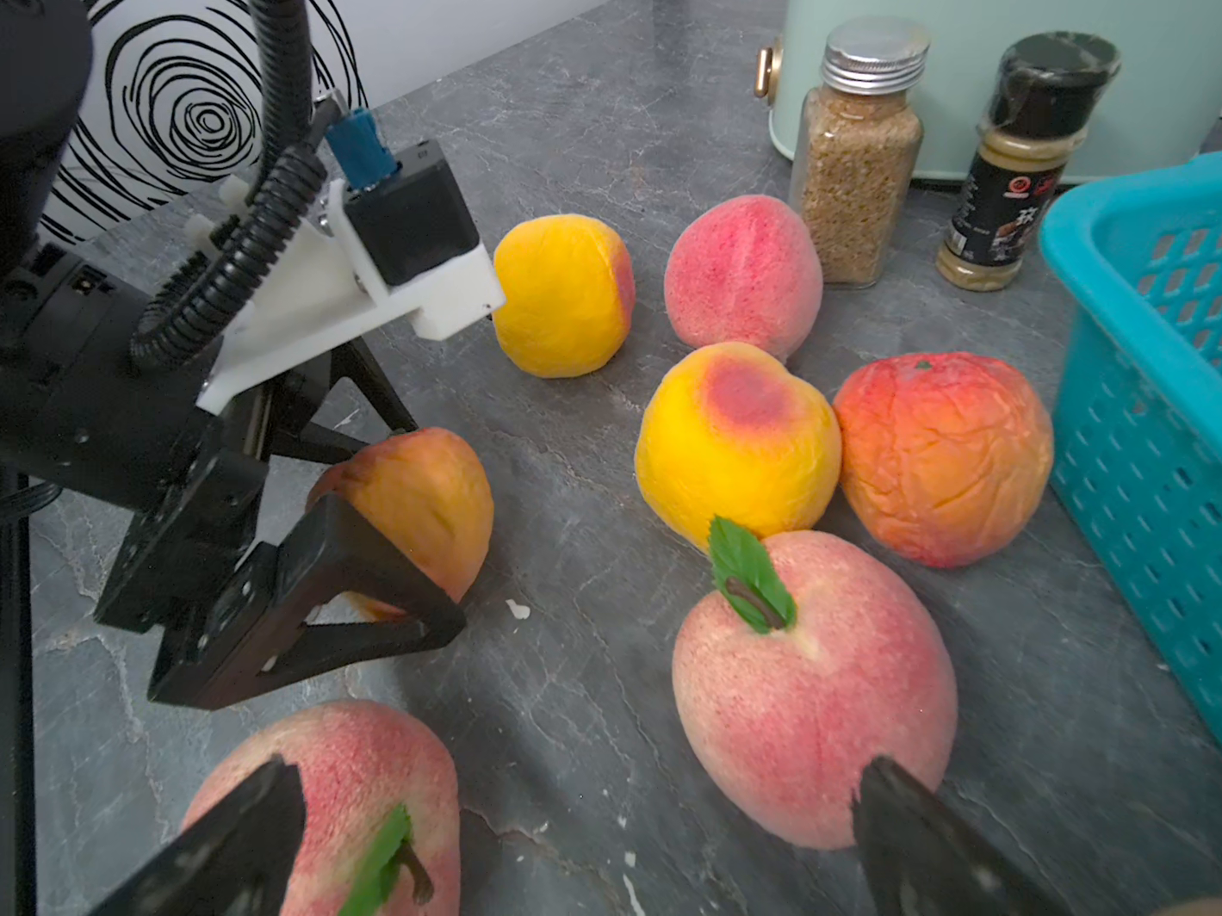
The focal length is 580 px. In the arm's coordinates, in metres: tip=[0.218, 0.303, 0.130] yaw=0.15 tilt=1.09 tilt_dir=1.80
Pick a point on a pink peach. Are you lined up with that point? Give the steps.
Pink peach: at (742, 272)
Where the gripper would land if it went straight down: (639, 787)
Gap right in the image ≈ 0.058 m
Gap up in the image ≈ 0.174 m
Image right, in the arm's axes = (cos(yaw), sin(yaw)) = (cos(0.15), sin(0.15)) = (0.989, 0.149)
Image up, in the arm's axes = (-sin(yaw), cos(yaw)) = (-0.149, 0.989)
Move = gap right × image right + gap up × image up = 0.058 × (0.989, 0.149) + 0.174 × (-0.149, 0.989) = (0.031, 0.181) m
Goal = tip + move = (0.218, 0.303) + (0.031, 0.181) = (0.249, 0.484) m
Distance to move = √(0.031² + 0.181²) = 0.184 m
Lined up (within 0.02 m)? 0.184 ≥ 0.02, so no
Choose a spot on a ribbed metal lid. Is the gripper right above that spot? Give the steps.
Ribbed metal lid: at (880, 46)
Where the gripper would land if it went straight down: (639, 787)
Gap right in the image ≈ 0.123 m
Gap up in the image ≈ 0.245 m
Image right, in the arm's axes = (cos(yaw), sin(yaw)) = (cos(0.15), sin(0.15)) = (0.989, 0.149)
Image up, in the arm's axes = (-sin(yaw), cos(yaw)) = (-0.149, 0.989)
Move = gap right × image right + gap up × image up = 0.123 × (0.989, 0.149) + 0.245 × (-0.149, 0.989) = (0.085, 0.261) m
Goal = tip + move = (0.218, 0.303) + (0.085, 0.261) = (0.303, 0.564) m
Distance to move = √(0.085² + 0.261²) = 0.274 m
Lined up (within 0.02 m)? 0.274 ≥ 0.02, so no
